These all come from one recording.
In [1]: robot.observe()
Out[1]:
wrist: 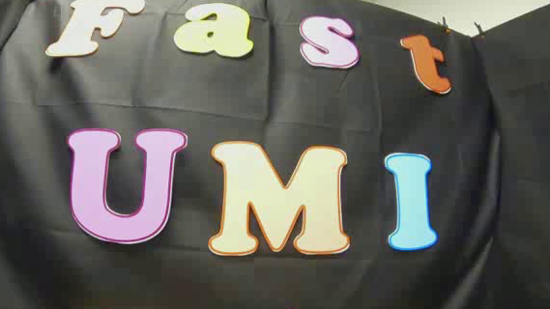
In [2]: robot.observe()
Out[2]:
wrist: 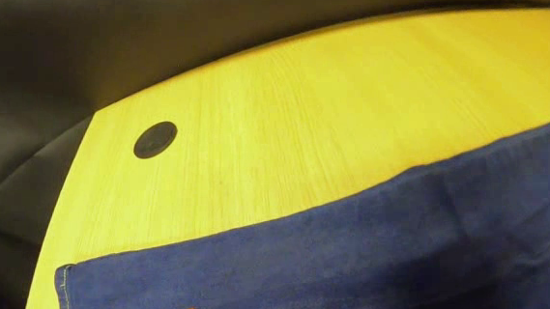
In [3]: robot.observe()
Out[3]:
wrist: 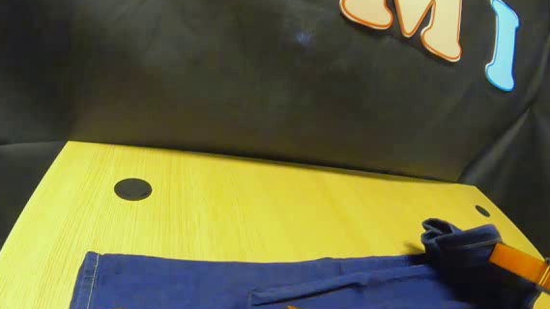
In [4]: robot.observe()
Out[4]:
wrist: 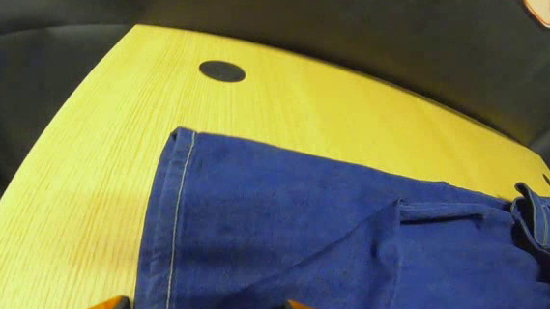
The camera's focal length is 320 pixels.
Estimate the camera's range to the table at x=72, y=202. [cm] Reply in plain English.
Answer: The table at x=72, y=202 sits about 14.7 centimetres away.
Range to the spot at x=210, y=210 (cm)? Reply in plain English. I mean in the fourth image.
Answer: Around 17.1 centimetres.
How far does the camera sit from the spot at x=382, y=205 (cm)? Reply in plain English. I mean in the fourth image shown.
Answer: About 22.3 centimetres from the camera.
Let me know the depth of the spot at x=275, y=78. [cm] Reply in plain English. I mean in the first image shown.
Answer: It's roughly 73.4 centimetres from the lens.
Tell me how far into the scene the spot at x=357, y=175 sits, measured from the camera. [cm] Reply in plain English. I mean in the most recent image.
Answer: Depth: 24.1 centimetres.
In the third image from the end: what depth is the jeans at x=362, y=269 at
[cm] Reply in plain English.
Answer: Somewhere near 14.0 centimetres.
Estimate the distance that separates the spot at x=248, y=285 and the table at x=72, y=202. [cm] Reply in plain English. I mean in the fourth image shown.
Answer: Straight line: 11.3 centimetres.
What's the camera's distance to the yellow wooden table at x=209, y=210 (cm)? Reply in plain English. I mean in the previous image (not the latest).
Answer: The yellow wooden table at x=209, y=210 sits about 38.1 centimetres away.
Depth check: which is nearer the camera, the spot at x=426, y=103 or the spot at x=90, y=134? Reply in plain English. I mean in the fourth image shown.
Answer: I'd say the spot at x=90, y=134.
